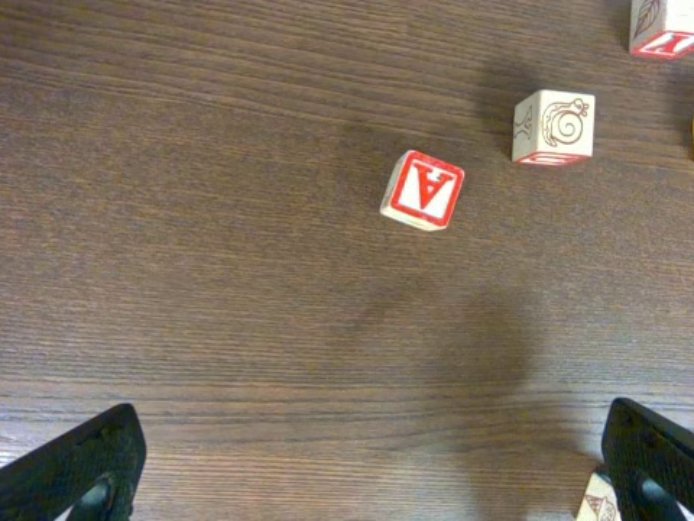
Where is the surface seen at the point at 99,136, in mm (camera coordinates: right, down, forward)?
(-124, -62, 242)

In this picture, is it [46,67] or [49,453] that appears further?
[46,67]

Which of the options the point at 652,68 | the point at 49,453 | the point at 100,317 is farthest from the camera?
the point at 652,68

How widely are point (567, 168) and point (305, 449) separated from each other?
21.2cm

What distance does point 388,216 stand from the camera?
252 mm

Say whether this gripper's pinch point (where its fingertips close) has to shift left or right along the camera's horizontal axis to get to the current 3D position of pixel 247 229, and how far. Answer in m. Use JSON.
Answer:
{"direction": "left", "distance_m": 0.056}

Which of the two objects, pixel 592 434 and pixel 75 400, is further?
pixel 592 434

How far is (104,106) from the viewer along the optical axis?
9.54 inches

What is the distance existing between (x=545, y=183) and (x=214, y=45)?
7.61 inches

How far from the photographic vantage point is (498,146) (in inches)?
10.13

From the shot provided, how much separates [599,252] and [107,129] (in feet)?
0.896

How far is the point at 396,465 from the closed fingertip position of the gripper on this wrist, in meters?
0.177

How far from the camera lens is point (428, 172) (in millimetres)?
222

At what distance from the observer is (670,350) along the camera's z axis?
26.5 centimetres

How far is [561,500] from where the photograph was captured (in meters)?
0.260

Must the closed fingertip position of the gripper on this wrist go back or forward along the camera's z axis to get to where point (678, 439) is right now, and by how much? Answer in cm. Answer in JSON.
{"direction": "back", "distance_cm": 2.2}

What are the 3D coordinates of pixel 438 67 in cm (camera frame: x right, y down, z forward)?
(5.1, -10.6, 25.5)

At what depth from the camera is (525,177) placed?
0.258m

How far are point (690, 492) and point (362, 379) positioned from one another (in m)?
0.192

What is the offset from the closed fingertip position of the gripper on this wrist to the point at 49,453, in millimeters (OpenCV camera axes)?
(-50, -5, -22)

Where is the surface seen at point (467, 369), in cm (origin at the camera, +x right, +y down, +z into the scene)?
(6.7, 6.0, 25.6)

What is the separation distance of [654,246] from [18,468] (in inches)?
11.90

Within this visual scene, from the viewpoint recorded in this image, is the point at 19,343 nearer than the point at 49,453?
No

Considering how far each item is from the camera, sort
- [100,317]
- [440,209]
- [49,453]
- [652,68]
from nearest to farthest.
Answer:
[49,453] < [440,209] < [100,317] < [652,68]

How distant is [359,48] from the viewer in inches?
9.90

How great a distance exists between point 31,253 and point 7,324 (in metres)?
0.036

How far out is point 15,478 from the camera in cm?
6.7
